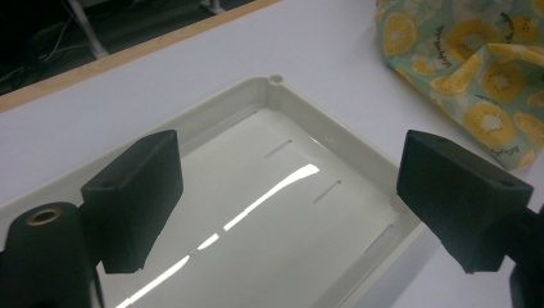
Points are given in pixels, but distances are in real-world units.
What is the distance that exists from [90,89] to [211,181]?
0.693 ft

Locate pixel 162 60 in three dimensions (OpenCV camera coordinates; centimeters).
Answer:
(-14.7, -12.5, 37.2)

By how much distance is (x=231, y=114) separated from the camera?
295 mm

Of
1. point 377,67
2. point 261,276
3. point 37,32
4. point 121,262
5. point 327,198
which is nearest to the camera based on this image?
point 121,262

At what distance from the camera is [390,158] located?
0.747 feet

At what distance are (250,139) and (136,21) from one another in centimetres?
196.9

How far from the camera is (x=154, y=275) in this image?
0.204m

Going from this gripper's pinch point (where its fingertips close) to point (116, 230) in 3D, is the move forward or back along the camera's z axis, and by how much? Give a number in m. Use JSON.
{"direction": "back", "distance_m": 0.040}

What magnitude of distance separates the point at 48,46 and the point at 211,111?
6.344 feet

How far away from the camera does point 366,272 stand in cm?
20.6

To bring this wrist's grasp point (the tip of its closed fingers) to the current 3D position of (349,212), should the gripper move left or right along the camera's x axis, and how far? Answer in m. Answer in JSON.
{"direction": "right", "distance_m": 0.061}

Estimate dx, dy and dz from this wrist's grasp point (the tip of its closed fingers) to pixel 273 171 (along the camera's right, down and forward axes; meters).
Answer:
(-0.003, 0.021, 0.154)

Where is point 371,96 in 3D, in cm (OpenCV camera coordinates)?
(11.7, -6.8, 32.9)

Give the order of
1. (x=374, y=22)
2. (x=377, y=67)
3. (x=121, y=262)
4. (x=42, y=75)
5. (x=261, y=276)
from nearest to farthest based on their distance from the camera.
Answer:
(x=121, y=262) < (x=261, y=276) < (x=377, y=67) < (x=374, y=22) < (x=42, y=75)

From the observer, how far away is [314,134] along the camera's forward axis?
281 millimetres

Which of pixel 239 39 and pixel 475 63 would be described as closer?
pixel 475 63

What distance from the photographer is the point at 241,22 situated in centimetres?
43.6

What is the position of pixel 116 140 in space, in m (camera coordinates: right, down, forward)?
(-0.160, -0.014, 0.285)

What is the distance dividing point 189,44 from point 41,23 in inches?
75.15

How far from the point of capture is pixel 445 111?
0.289m

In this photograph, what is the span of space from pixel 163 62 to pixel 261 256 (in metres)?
0.288

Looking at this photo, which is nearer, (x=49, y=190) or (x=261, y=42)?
(x=49, y=190)

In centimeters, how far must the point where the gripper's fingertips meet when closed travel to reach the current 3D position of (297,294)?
13.8

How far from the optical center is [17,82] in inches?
56.36

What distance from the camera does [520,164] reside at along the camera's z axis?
9.87 inches

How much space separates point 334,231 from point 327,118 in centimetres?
10.1
